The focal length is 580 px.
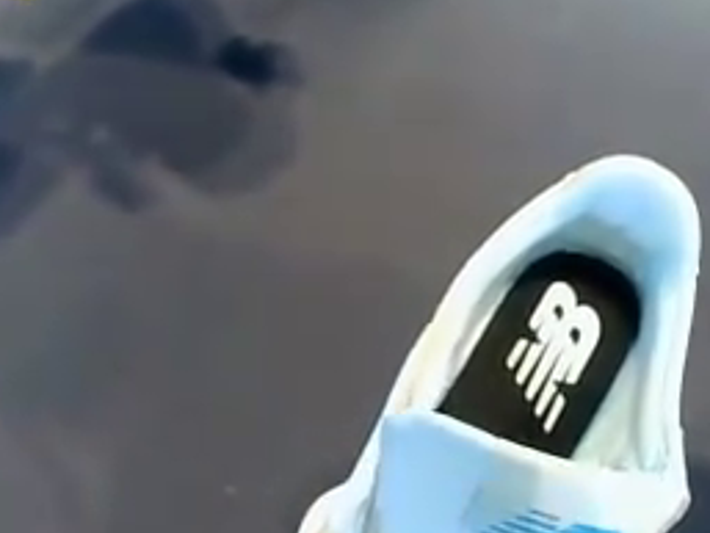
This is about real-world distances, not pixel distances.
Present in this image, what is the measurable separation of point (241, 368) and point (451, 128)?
0.17 metres

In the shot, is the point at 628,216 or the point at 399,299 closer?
the point at 628,216

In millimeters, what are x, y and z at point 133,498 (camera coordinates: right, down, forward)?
(-110, 102, 248)

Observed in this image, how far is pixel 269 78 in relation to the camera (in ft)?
1.14

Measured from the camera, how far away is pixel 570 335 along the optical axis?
0.22m

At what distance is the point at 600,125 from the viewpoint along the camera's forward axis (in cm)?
32.8

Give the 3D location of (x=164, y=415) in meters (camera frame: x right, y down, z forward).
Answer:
(-0.094, 0.066, 0.264)

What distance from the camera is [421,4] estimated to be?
37.4 centimetres

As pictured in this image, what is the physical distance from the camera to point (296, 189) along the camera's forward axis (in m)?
0.31

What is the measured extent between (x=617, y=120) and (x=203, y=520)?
323mm

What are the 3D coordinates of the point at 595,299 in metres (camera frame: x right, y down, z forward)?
(0.099, 0.011, 0.228)

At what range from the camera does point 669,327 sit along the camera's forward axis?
0.18 metres

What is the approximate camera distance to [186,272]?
0.966ft

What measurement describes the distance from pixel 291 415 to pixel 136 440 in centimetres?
7.9

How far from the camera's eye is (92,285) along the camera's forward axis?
295 millimetres

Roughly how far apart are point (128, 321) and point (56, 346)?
4.5 cm

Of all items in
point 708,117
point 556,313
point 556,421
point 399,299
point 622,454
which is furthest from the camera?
point 708,117

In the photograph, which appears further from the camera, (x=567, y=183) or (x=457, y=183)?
(x=457, y=183)

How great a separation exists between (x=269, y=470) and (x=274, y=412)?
0.088 feet

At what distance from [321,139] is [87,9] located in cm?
25.3

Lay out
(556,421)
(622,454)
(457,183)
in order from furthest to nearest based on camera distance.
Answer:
(457,183) > (556,421) > (622,454)

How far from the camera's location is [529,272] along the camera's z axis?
23.8 cm

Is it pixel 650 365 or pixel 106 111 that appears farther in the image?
pixel 106 111
